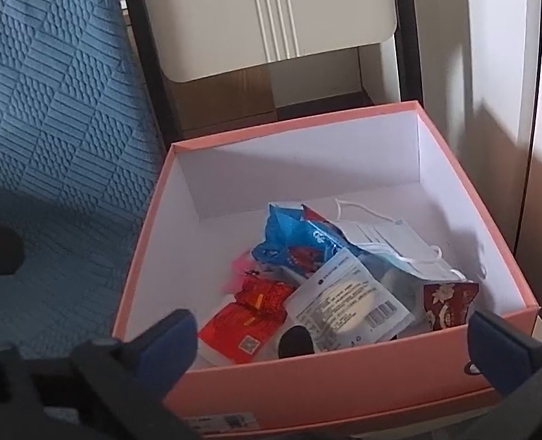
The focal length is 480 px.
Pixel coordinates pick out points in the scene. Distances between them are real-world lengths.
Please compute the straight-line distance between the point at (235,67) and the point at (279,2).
roughly 9.3 cm
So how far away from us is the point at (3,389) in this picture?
roughly 8.0 cm
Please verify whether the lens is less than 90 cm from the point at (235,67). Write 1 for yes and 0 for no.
1
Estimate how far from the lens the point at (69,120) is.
roughly 57.4 cm
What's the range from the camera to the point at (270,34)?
roughly 53.4 cm
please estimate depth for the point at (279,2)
roughly 51.4 cm
